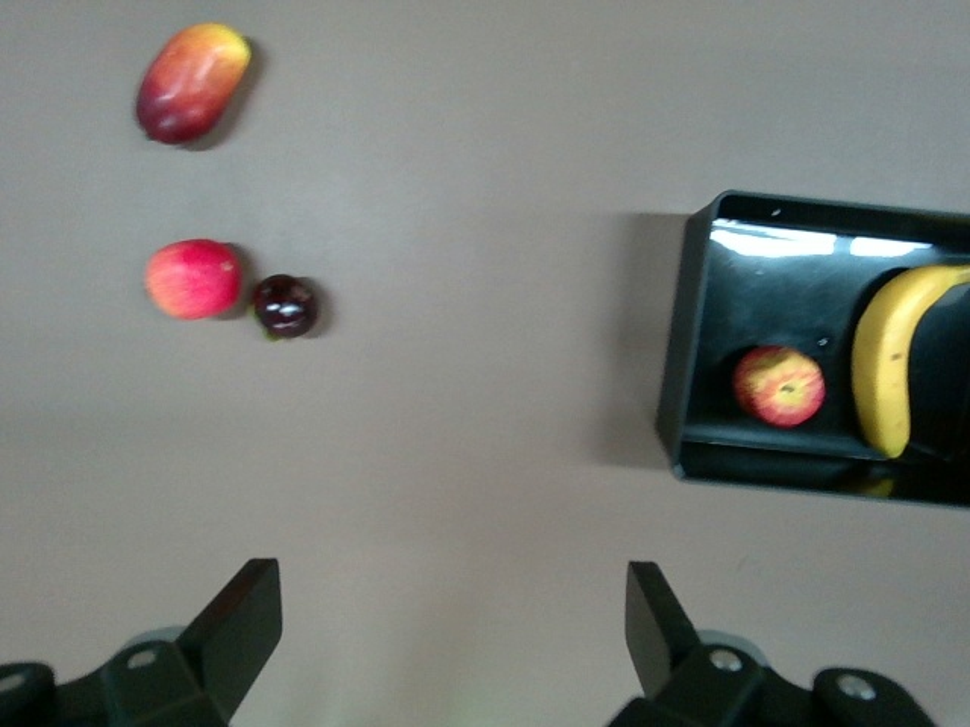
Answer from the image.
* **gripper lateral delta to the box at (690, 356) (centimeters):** 17 right
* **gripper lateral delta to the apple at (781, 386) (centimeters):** 27 right
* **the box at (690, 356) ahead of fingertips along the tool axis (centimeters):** 32
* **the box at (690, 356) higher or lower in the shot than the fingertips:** higher
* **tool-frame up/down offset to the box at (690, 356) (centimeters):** 5 up
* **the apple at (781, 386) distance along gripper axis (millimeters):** 357
